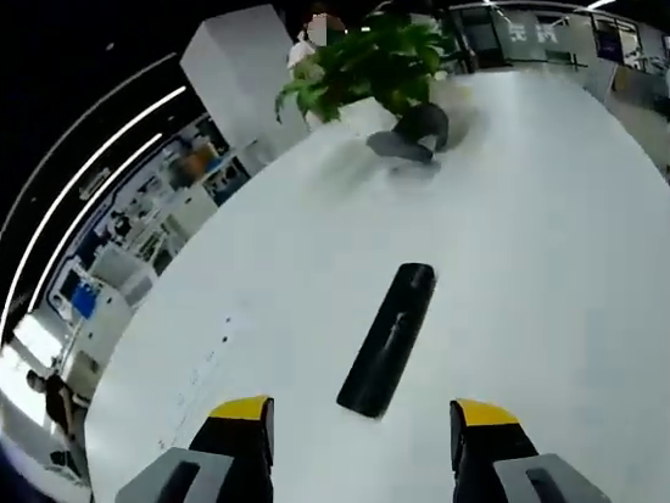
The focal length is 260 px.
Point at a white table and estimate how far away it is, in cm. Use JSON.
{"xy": [547, 263], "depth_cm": 20.4}
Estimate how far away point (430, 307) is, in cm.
22.9
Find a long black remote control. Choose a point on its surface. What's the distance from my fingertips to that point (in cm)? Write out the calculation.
Where the fingertips would meet: at (360, 370), depth ≈ 12.4 cm
Long black remote control: at (387, 337), depth ≈ 21.4 cm
Forward = object depth - fingertip depth = 21.4 - 12.4 = 9.0 cm
Right of the fingertips ≈ 2.1 cm
Down from the fingertips ≈ 0.6 cm
Total distance = √(forward² + right² + down²) = √(9.0² + 2.1² + 0.6²) = 9.3 cm
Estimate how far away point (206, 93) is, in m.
2.135
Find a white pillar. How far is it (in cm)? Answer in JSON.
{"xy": [241, 74], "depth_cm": 183.6}
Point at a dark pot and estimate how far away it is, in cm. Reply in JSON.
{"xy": [424, 124], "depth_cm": 41.8}
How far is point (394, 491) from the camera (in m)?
0.134
